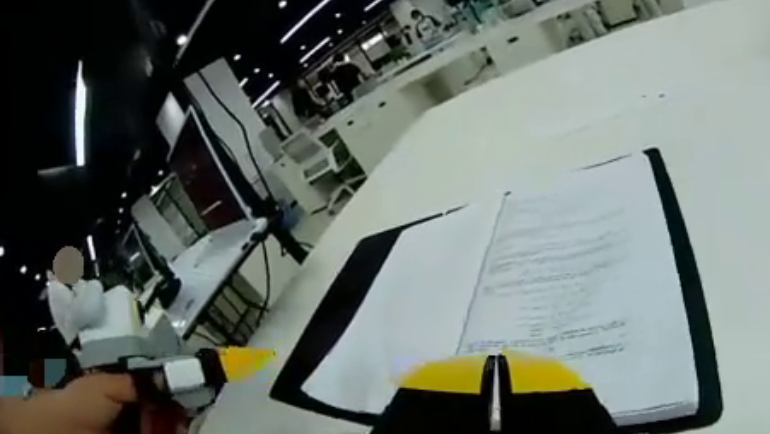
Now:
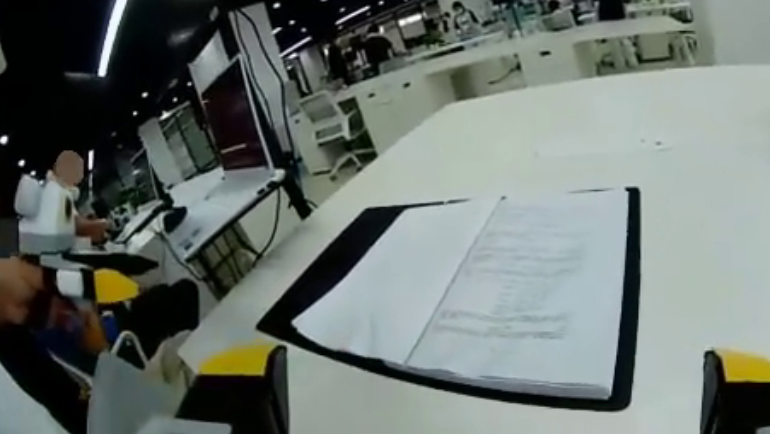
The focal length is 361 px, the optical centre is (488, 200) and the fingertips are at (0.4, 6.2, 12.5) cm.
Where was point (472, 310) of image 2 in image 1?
[502, 336]
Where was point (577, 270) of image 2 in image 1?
[616, 260]
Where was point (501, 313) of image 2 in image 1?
[538, 334]
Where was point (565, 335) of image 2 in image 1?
[625, 344]
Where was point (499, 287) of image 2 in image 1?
[528, 301]
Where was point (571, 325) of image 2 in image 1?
[628, 330]
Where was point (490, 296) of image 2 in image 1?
[520, 314]
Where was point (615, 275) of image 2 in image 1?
[663, 256]
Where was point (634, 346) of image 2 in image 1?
[709, 336]
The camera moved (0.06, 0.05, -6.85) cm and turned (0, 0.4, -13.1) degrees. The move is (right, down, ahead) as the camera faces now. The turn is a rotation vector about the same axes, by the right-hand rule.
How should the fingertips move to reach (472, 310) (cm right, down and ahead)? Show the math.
In image 1: (502, 336)
Lens distortion: too large to triangulate
Depth by eye ≈ 34.5 cm
Right of the camera ≈ -1.6 cm
Down from the camera ≈ 10.8 cm
Offset = (right, down, depth) - fingertips = (-1.6, 10.8, 34.5) - (0.4, 6.2, 12.5) = (-2.0, 4.6, 22.0) cm
Between the fingers? no
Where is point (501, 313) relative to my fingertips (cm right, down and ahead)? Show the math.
In image 1: (538, 334)
Lens distortion: too large to triangulate
Depth by eye ≈ 33.1 cm
Right of the camera ≈ 1.2 cm
Down from the camera ≈ 10.7 cm
Offset = (right, down, depth) - fingertips = (1.2, 10.7, 33.1) - (0.4, 6.2, 12.5) = (0.8, 4.5, 20.6) cm
Between the fingers? no
